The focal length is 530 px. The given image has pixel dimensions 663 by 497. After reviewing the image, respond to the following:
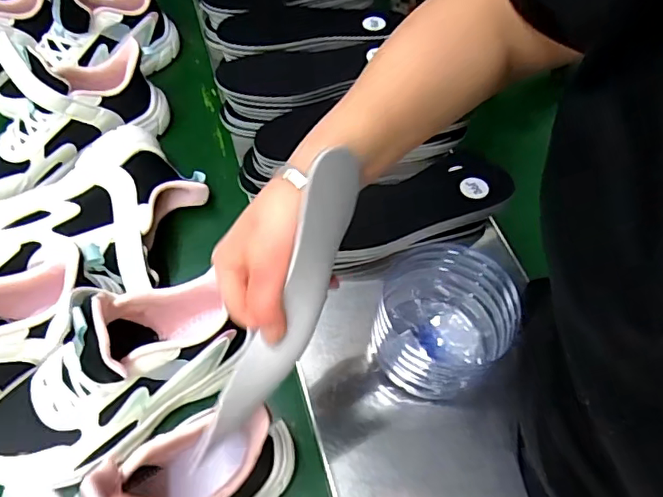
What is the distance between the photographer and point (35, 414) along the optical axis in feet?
1.358

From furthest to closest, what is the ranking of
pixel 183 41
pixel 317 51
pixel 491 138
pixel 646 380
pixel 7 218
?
pixel 183 41 → pixel 317 51 → pixel 491 138 → pixel 7 218 → pixel 646 380

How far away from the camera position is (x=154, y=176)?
550 mm

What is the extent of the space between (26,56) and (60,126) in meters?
0.077

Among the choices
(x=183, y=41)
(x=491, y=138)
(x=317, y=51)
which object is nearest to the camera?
(x=491, y=138)

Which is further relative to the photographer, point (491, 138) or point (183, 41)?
point (183, 41)

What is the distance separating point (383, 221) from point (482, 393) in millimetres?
172

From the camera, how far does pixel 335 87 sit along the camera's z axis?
1.995 feet

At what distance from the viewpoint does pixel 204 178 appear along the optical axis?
1.918 feet

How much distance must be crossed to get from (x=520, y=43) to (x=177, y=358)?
0.330 metres

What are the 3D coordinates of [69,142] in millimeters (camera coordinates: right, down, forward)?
(-297, -120, 575)

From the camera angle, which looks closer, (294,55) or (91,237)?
(91,237)

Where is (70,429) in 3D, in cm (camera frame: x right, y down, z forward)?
(-20.7, 14.3, 40.7)

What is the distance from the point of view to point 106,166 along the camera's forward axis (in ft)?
1.729

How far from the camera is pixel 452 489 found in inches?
16.85

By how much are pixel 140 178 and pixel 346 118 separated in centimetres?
30.1

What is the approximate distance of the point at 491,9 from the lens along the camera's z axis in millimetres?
326

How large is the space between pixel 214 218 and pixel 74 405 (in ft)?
0.856

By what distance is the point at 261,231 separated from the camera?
0.303m

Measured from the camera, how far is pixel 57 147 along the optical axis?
56.9cm

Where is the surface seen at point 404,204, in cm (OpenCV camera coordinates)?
(6.9, -4.3, 52.8)

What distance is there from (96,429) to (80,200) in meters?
0.220

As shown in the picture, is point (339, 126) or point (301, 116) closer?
point (339, 126)
